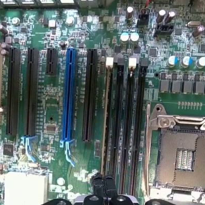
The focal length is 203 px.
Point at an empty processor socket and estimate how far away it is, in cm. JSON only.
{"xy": [184, 159], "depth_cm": 19.4}
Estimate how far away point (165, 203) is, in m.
0.104
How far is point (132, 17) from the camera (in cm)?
19.4
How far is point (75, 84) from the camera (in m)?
0.205
